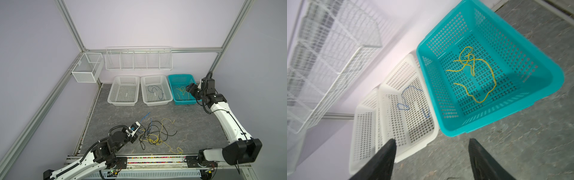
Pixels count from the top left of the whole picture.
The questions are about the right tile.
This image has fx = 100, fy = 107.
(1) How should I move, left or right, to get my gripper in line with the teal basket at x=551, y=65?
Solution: right
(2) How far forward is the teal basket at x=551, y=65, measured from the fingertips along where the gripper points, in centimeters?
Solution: 11.3 cm
